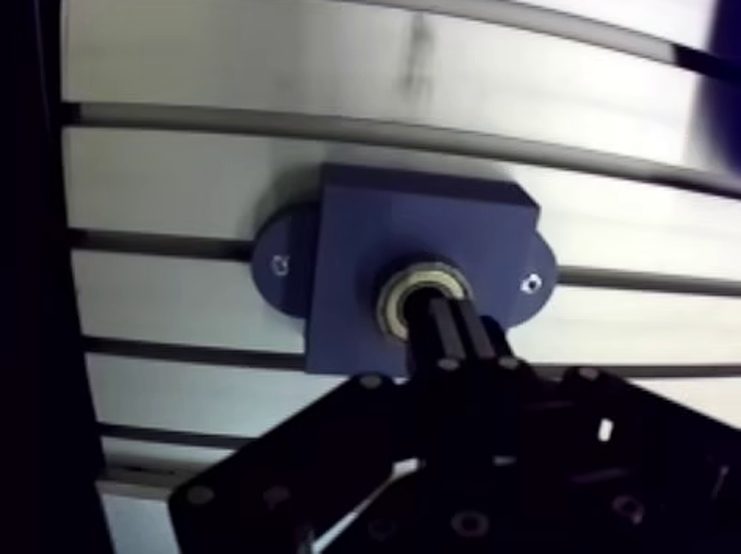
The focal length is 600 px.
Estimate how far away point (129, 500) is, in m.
0.27
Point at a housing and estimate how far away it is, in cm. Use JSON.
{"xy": [365, 224], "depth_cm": 19.7}
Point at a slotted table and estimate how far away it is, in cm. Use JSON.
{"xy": [234, 61], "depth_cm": 19.3}
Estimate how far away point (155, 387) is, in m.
0.25
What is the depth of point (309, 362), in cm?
21.9
